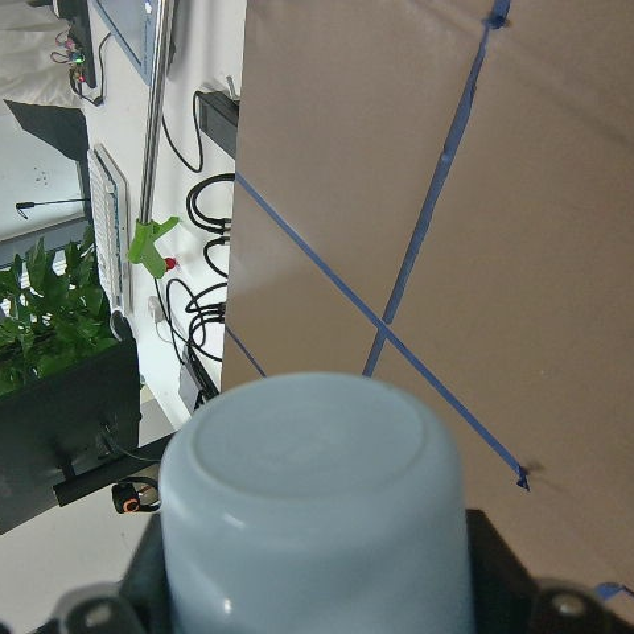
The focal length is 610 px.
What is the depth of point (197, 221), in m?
0.770
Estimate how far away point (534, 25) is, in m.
0.310
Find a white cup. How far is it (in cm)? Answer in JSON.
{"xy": [312, 509], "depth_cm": 10.0}
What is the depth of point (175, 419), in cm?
151.0
